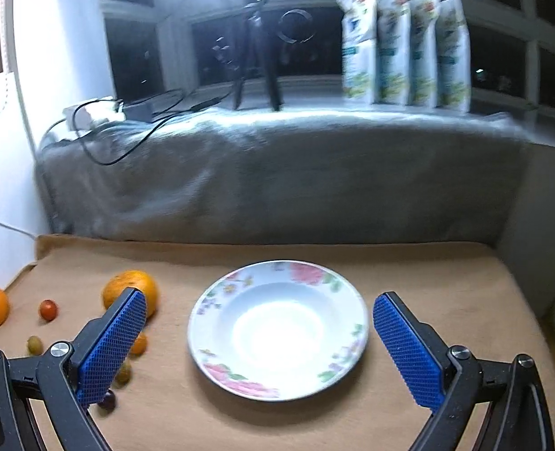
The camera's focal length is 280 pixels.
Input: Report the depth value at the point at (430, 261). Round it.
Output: 34 centimetres
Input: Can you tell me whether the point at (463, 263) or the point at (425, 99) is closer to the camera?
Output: the point at (463, 263)
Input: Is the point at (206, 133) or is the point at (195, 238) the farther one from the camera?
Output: the point at (195, 238)
